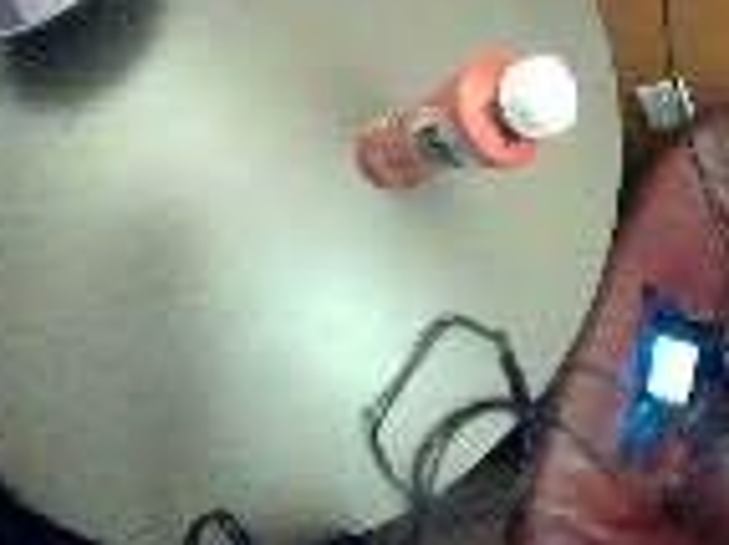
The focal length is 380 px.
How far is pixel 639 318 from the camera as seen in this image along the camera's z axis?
45.1 centimetres

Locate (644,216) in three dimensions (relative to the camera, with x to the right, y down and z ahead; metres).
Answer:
(0.414, -0.082, 0.471)

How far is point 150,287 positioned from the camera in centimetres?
26.6

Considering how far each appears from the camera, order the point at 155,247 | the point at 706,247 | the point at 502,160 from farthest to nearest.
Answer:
the point at 706,247, the point at 155,247, the point at 502,160

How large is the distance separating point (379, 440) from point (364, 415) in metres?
0.03

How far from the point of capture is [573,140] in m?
0.42

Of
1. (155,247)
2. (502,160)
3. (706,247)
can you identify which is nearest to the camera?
(502,160)

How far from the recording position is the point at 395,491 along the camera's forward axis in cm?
35.1

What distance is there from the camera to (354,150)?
0.32 meters

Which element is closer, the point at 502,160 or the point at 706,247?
the point at 502,160

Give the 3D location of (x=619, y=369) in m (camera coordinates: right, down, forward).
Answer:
(0.336, 0.140, 0.438)

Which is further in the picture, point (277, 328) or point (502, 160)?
point (277, 328)

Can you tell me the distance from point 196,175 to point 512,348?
335 millimetres

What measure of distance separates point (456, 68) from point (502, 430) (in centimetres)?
39.5

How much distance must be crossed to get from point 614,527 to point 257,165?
0.58 meters

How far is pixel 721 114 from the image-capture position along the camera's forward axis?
1.438 feet

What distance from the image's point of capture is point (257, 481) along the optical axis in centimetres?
30.4

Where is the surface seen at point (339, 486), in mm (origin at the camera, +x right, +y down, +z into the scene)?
(-31, 193, 330)

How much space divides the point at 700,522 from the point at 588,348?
1.934ft

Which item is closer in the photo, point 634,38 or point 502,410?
point 502,410

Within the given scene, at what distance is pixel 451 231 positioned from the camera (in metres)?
0.36

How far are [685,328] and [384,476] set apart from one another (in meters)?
0.46

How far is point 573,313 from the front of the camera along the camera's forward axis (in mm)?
430
